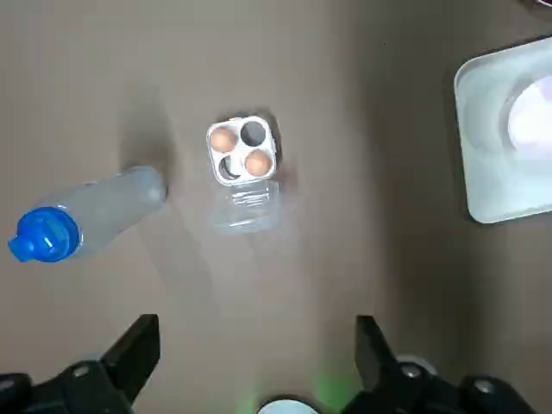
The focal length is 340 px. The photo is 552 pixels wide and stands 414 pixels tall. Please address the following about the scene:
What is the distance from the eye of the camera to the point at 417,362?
65.1 cm

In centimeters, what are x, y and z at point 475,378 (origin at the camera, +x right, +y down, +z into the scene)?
(5.5, 4.6, 9.2)

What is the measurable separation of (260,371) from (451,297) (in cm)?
39.8

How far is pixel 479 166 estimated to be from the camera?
1.779 ft

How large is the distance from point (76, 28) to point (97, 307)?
50.7cm

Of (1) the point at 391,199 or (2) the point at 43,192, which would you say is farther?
(2) the point at 43,192

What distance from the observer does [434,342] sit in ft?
2.086

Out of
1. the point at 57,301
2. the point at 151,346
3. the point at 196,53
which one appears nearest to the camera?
the point at 151,346

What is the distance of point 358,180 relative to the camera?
22.37 inches

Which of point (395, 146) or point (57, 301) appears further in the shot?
point (57, 301)

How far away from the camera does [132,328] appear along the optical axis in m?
0.124

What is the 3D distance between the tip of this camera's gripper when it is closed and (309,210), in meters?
0.440

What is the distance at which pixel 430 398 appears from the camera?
8.8cm

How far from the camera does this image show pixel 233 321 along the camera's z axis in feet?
2.145

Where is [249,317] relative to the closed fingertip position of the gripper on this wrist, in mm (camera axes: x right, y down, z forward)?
(-46, 155, 494)

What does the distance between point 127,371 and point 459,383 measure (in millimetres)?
737

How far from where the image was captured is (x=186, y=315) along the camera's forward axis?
65.8 centimetres

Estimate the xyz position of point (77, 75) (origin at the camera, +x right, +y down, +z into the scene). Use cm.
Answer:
(-33.6, -22.9, 55.6)

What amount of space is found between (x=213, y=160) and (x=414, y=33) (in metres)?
0.369

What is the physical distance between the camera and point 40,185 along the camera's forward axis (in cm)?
61.0

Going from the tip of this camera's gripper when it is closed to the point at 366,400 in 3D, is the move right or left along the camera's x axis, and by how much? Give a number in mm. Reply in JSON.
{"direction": "right", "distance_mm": 29}

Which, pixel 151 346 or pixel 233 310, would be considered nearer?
pixel 151 346

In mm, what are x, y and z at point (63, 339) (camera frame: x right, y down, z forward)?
(-447, 267, 693)

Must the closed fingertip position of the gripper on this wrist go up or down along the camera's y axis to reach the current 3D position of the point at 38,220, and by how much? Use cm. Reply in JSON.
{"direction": "up", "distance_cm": 4.1}

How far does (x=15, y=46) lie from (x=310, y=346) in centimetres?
74.1

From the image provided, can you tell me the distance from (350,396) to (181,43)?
730mm

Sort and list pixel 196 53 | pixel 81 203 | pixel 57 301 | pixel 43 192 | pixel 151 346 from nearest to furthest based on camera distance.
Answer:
1. pixel 151 346
2. pixel 81 203
3. pixel 196 53
4. pixel 43 192
5. pixel 57 301
